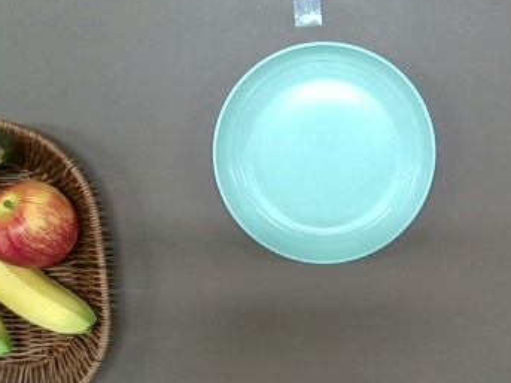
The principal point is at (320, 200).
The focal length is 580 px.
Measured from the camera, what are the coordinates of the small pale scrap along x right, y down, z forward? Please use mm.
Answer:
[-12, -172, 518]
